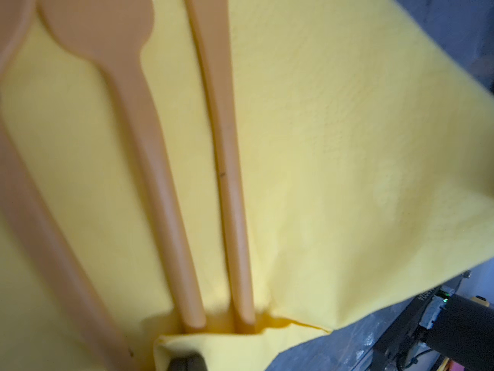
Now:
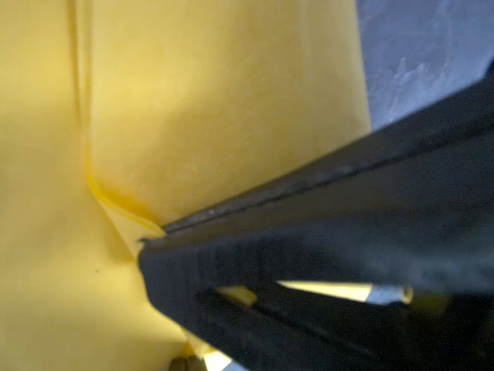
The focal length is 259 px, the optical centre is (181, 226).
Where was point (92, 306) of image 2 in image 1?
out of view
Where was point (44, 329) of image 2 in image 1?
out of view
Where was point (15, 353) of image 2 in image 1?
out of view
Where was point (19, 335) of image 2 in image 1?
out of view
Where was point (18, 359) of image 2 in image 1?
out of view
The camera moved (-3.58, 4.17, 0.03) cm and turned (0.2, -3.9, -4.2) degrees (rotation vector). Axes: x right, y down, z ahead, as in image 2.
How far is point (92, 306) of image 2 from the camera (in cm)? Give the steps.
Match in image 1: out of view, so can't triangulate
Depth by eye ~ 7.0 cm
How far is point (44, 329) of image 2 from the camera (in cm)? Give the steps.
Match in image 1: out of view, so can't triangulate
Depth by eye ~ 6.6 cm
